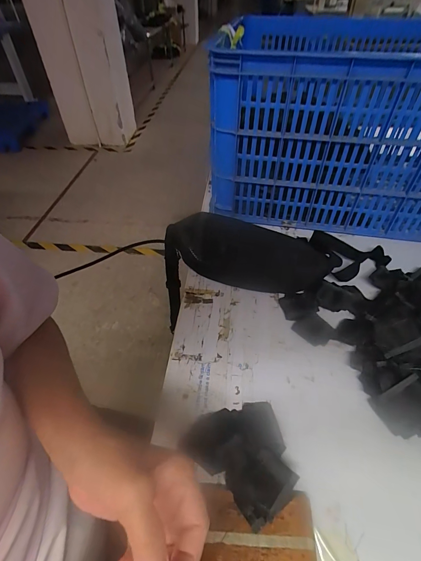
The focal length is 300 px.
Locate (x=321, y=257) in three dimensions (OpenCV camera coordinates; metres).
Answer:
(0.179, -0.037, 0.481)

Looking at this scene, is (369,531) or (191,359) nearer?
(369,531)

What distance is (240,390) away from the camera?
410mm

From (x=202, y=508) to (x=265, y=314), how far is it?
1.066ft

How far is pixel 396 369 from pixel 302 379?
0.116 meters

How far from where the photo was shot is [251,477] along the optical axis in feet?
1.051

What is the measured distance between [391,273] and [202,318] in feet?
1.123

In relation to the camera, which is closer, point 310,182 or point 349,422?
point 349,422

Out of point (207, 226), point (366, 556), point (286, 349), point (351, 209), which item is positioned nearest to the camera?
point (366, 556)

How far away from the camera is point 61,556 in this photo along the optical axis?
0.840 feet

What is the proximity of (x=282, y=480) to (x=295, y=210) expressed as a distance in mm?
486

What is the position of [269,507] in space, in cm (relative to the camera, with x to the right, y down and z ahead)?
(5.9, 22.7, 29.9)

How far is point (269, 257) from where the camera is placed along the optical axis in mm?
499

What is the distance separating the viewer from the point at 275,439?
352 mm

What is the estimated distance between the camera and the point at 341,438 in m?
0.367

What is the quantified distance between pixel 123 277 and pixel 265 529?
160.7 cm

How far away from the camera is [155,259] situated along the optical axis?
1.845 m

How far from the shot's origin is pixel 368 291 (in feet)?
1.736

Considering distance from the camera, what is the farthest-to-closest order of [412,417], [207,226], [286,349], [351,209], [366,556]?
[351,209] → [207,226] → [286,349] → [412,417] → [366,556]

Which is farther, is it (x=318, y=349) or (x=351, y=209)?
(x=351, y=209)

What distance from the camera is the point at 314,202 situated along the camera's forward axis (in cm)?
61.0

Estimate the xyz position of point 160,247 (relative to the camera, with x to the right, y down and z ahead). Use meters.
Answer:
(-0.306, -0.203, 1.826)
